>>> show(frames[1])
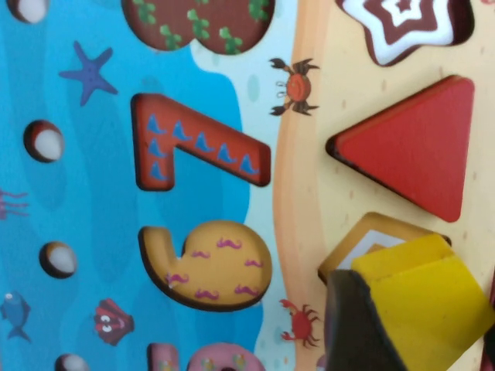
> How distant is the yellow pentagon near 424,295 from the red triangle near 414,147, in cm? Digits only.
3.6
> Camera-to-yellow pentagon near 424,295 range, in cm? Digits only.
10.9
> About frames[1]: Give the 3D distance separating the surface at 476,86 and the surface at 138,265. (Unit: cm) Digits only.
10.3
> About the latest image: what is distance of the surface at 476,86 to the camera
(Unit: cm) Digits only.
11.5
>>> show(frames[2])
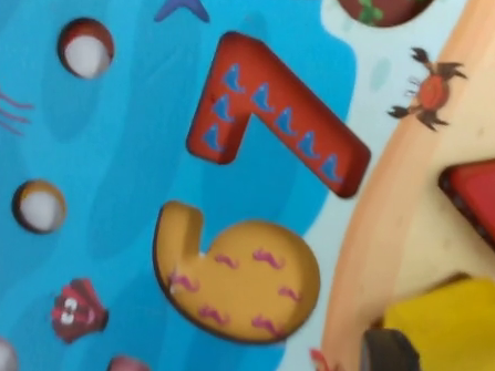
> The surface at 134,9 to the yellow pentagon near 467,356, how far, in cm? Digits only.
9.5
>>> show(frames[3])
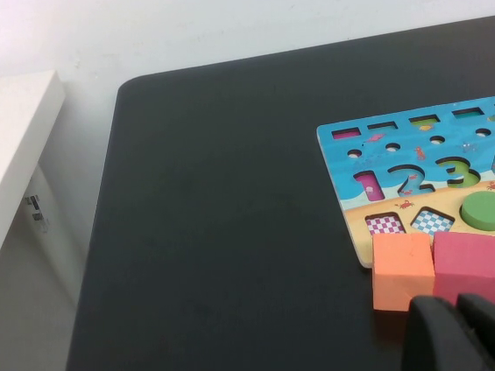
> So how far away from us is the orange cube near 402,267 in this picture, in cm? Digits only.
31.7
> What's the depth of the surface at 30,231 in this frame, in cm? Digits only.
62.5
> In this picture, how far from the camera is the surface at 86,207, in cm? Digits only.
73.9
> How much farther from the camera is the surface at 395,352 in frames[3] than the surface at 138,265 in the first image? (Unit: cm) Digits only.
16.8
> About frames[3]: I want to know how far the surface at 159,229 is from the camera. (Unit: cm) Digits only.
41.3
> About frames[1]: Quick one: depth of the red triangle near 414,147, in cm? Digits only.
11.7
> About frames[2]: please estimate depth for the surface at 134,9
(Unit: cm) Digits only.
14.0
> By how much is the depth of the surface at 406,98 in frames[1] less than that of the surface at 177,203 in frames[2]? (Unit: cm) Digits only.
2.8
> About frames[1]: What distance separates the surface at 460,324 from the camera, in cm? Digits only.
11.2
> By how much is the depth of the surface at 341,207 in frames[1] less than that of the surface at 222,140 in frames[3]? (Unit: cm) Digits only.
37.7
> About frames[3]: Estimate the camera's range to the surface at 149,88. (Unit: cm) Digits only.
60.4
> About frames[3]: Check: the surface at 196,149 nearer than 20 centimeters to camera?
No
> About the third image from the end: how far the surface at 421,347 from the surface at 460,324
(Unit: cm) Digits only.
1.1
